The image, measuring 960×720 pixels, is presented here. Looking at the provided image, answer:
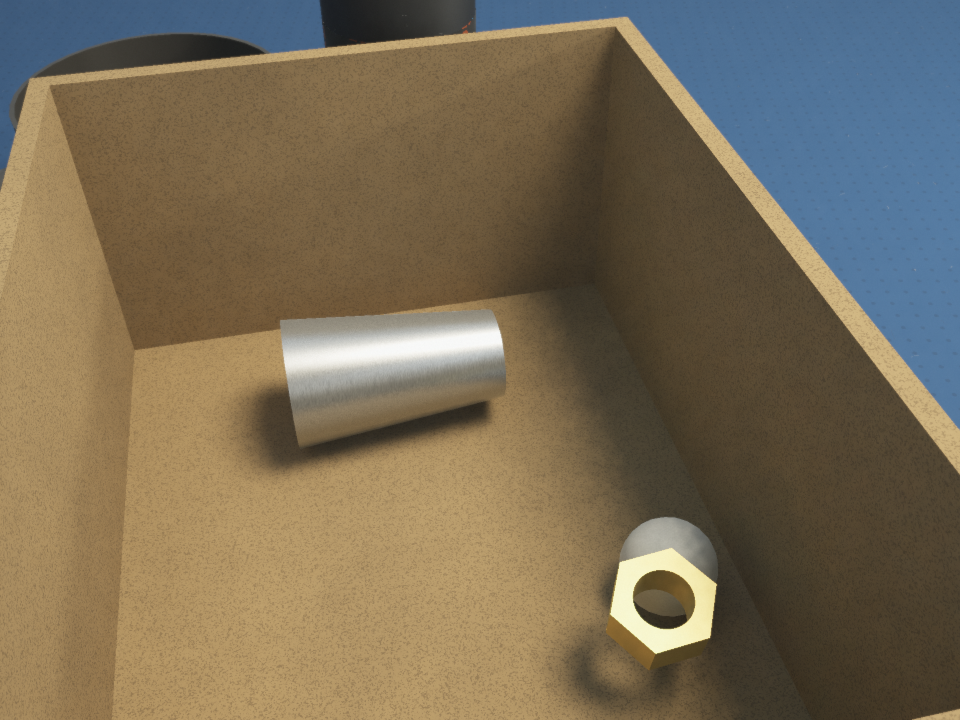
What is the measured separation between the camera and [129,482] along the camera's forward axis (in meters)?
0.508

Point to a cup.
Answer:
(388, 369)

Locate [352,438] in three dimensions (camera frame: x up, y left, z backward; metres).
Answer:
(-0.042, 0.068, -0.529)

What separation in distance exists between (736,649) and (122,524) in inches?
11.54

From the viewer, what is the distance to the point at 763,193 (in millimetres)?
396

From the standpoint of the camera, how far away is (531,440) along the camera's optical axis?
52.7 centimetres

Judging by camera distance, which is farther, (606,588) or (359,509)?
(359,509)

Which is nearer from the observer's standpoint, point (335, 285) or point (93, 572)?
point (93, 572)

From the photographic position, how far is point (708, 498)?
0.486 m

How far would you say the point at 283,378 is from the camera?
56.5 centimetres

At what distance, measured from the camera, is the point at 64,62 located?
2.186 ft

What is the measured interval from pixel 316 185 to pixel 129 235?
103mm

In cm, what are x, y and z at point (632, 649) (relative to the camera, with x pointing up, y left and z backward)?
(-11.4, -6.0, -39.3)

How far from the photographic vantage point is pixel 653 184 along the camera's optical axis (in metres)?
0.495

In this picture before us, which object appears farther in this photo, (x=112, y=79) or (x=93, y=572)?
(x=112, y=79)

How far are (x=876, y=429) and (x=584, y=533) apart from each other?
184 mm

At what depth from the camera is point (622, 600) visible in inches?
15.37

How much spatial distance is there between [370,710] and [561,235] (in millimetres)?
301
